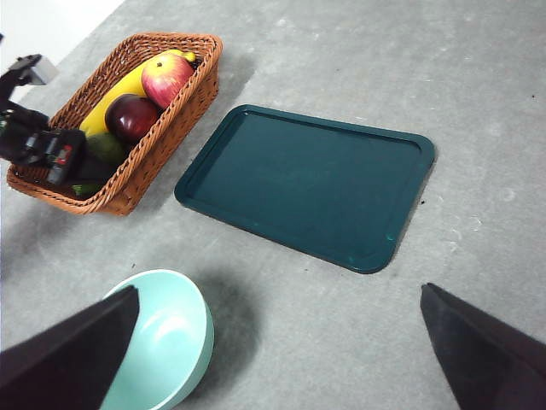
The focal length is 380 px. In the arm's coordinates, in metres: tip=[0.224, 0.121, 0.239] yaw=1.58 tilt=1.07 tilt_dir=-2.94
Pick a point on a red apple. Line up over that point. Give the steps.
Red apple: at (166, 77)
Where the gripper would land: below the image
Gap right in the image ≈ -0.189 m
Gap up in the image ≈ 0.368 m
Image right, in the arm's axes = (cos(yaw), sin(yaw)) = (cos(1.58), sin(1.58)) = (-0.009, 1.000)
Image up, in the arm's axes = (-sin(yaw), cos(yaw)) = (-1.000, -0.009)
Move = gap right * image right + gap up * image up = -0.189 * (-0.009, 1.000) + 0.368 * (-1.000, -0.009) = (-0.366, -0.192) m
Target = tip + move = (0.224, 0.121) + (-0.366, -0.192) = (-0.142, -0.071) m
Length of the move = sqrt((-0.366)^2 + (-0.192)^2) = 0.413 m
Lined up to begin with (within 0.02 m)? 0.413 >= 0.02, so no
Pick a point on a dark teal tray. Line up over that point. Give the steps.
Dark teal tray: at (307, 184)
Where the gripper would land: below the image
Gap right in the image ≈ -0.037 m
Gap up in the image ≈ 0.220 m
Image right, in the arm's axes = (cos(yaw), sin(yaw)) = (cos(1.58), sin(1.58)) = (-0.009, 1.000)
Image up, in the arm's axes = (-sin(yaw), cos(yaw)) = (-1.000, -0.009)
Move = gap right * image right + gap up * image up = -0.037 * (-0.009, 1.000) + 0.220 * (-1.000, -0.009) = (-0.220, -0.039) m
Target = tip + move = (0.224, 0.121) + (-0.220, -0.039) = (0.004, 0.082) m
Length of the move = sqrt((-0.220)^2 + (-0.039)^2) = 0.223 m
Lined up to begin with (within 0.02 m)? 0.223 >= 0.02, so no
